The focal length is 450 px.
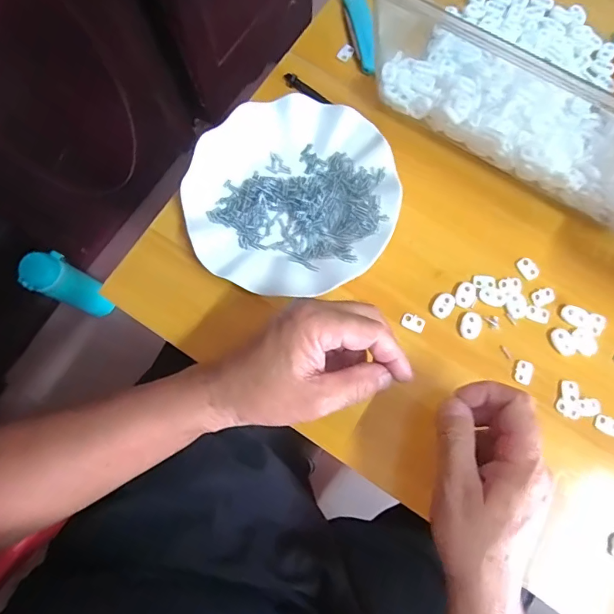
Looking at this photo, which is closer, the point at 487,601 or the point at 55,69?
the point at 487,601

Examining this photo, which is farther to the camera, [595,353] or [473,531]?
[595,353]

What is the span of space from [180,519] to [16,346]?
68.4 cm

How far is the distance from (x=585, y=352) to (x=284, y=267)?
26.2 cm

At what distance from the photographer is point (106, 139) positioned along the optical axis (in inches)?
33.72

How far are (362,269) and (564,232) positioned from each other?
189mm

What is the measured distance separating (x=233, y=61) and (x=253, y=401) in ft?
2.511

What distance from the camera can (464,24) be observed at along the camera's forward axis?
0.433 meters

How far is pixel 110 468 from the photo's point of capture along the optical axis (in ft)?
0.994

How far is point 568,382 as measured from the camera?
36.9 centimetres

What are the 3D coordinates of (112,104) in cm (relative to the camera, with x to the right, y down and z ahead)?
(-36.1, -37.5, 83.1)

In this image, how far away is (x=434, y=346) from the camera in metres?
0.381

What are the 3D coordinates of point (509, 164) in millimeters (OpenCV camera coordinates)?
(178, -126, 394)

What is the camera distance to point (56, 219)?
82.9 centimetres

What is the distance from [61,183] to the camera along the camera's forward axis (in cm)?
80.5

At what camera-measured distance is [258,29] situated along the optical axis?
32.94 inches

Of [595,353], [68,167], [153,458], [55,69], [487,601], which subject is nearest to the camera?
[487,601]

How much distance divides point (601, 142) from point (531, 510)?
322mm

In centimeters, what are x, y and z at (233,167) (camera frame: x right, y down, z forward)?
(-6.8, -12.8, 41.1)

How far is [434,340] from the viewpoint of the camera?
0.382 metres

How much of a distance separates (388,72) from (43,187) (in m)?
0.647

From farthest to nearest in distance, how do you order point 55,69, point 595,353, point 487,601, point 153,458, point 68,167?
point 68,167
point 55,69
point 595,353
point 153,458
point 487,601

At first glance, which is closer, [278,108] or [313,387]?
[313,387]
